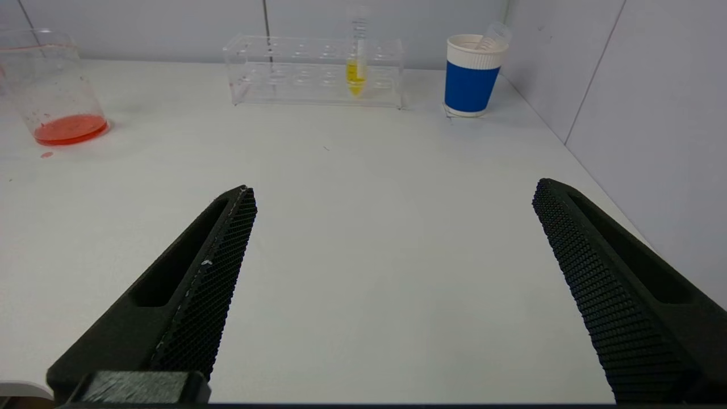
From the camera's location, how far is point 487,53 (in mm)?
445

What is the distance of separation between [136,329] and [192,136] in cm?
41.7

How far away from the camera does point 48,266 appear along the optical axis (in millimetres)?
276

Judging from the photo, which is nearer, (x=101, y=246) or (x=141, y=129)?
(x=101, y=246)

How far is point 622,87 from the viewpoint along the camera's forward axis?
35.6 cm

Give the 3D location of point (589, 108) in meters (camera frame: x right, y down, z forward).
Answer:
(0.248, -0.112, 0.409)

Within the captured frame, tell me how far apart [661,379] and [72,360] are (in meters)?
0.11

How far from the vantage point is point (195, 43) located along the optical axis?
646mm

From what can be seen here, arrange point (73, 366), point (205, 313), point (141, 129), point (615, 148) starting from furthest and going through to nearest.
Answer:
point (141, 129), point (615, 148), point (205, 313), point (73, 366)

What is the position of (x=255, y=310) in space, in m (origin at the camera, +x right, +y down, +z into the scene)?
(-0.076, 0.069, 0.253)

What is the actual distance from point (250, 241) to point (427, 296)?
148 millimetres

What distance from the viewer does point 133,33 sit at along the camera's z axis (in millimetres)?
634

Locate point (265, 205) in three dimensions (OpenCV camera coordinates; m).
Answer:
(-0.093, -0.004, 0.343)

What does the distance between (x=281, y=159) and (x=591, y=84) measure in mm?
350

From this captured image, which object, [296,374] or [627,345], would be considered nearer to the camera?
[627,345]

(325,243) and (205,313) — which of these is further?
(325,243)

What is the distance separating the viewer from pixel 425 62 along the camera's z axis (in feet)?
2.20

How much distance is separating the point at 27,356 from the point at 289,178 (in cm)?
23.4

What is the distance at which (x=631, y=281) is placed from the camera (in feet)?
0.26

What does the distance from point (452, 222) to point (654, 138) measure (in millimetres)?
188

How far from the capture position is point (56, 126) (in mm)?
402

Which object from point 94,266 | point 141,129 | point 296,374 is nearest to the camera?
point 296,374

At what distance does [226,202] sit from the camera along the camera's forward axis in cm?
11.5
